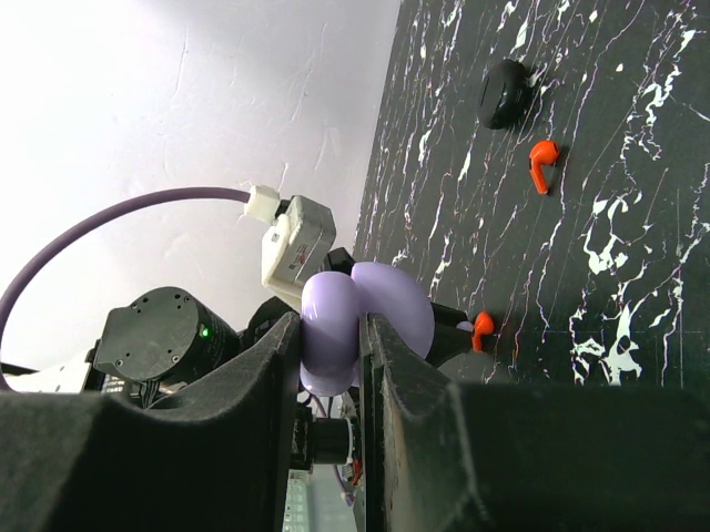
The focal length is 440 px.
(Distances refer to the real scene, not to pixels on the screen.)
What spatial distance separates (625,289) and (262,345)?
18.3cm

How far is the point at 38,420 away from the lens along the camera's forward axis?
0.032m

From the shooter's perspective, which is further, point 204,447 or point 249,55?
point 249,55

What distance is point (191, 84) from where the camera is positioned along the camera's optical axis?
69.5cm

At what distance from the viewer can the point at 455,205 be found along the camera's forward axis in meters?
0.404

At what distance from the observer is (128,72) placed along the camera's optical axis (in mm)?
675

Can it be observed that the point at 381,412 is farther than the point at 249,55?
No

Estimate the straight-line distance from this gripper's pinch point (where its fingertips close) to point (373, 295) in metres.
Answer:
0.016

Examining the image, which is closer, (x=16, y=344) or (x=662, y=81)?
(x=662, y=81)

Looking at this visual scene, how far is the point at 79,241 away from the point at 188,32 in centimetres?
39.5

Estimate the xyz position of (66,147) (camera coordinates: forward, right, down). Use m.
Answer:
(0.696, -0.467, -0.197)

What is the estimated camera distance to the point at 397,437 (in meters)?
0.062

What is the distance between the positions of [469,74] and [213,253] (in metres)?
0.555

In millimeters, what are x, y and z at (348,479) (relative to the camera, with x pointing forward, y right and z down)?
(620, -10, 299)

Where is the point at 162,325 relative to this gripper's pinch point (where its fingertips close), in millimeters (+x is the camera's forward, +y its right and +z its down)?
(96, -101, 14)

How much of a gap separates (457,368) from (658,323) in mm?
187

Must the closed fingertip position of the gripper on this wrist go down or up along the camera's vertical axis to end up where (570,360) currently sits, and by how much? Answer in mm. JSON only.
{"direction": "down", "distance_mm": 33}

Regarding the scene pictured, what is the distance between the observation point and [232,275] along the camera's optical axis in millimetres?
815

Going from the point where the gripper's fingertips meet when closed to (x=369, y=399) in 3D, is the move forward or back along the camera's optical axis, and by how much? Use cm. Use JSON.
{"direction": "back", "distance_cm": 4.1}

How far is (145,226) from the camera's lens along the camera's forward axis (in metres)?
0.759

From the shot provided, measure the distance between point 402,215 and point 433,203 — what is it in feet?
0.315

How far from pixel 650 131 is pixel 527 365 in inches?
5.75

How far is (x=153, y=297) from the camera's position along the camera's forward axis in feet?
0.846

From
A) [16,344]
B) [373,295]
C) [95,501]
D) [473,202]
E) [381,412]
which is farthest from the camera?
[16,344]

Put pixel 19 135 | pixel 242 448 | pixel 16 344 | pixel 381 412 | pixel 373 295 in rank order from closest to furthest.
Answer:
1. pixel 242 448
2. pixel 381 412
3. pixel 373 295
4. pixel 19 135
5. pixel 16 344

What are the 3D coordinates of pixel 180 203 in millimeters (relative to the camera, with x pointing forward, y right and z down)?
(755, -305, -116)

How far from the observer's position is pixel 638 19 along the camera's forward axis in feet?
0.725
